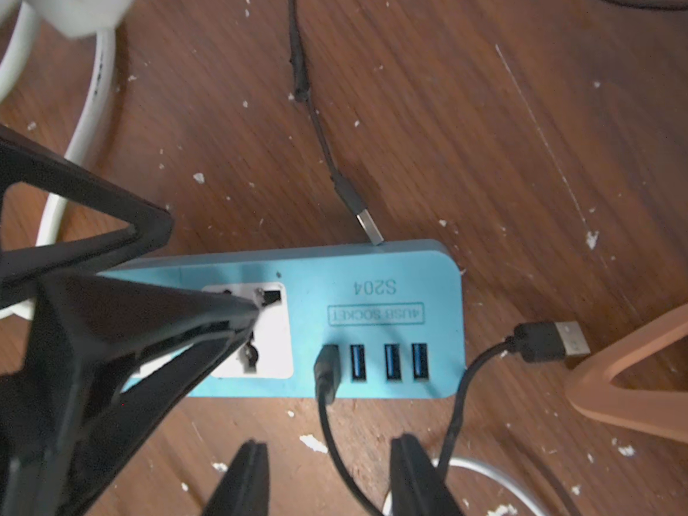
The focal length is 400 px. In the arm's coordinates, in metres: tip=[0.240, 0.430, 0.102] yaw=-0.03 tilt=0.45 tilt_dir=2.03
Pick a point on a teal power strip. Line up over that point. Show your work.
Teal power strip: pixel (367, 298)
Where the gripper would land: (334, 394)
Offset right in the image ≈ 0.009 m
Offset up in the image ≈ 0.028 m
Image right, in the arm's axes = (cos(yaw), sin(yaw)) = (cos(-0.03), sin(-0.03)) = (1.000, -0.030)
Image up, in the arm's axes = (-sin(yaw), cos(yaw)) = (0.030, 1.000)
Move = offset right × image right + offset up × image up = 0.009 × (1.000, -0.030) + 0.028 × (0.030, 1.000) = (0.010, 0.028) m
New position = tip + move = (0.240, 0.430) + (0.010, 0.028) = (0.250, 0.458) m
Length of the move = √(0.010² + 0.028²) = 0.030 m
Lined up before moving (within 0.02 m)? 0.030 ≥ 0.02, so no
